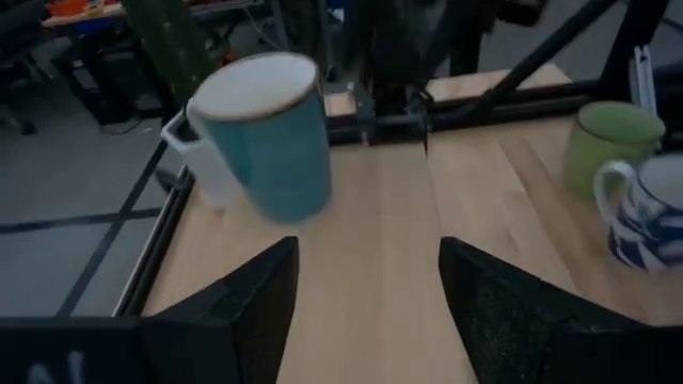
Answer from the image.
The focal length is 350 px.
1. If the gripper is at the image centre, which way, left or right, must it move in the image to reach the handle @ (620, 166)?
right
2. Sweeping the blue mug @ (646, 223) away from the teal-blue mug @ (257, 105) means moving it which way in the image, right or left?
right
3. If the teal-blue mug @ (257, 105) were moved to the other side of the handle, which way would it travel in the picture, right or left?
right
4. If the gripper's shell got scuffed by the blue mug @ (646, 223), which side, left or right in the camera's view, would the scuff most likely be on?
right
